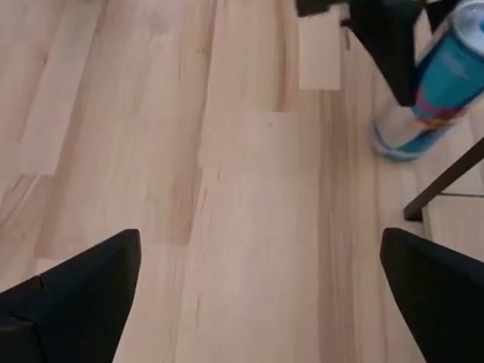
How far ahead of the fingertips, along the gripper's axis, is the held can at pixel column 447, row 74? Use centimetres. 14.9 cm
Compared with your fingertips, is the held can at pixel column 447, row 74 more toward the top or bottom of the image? Top
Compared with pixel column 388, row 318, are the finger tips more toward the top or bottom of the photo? Top
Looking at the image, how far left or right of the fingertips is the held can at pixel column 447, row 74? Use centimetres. Right 12.7 cm
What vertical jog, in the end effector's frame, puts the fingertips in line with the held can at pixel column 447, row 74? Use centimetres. Up 3.4 cm
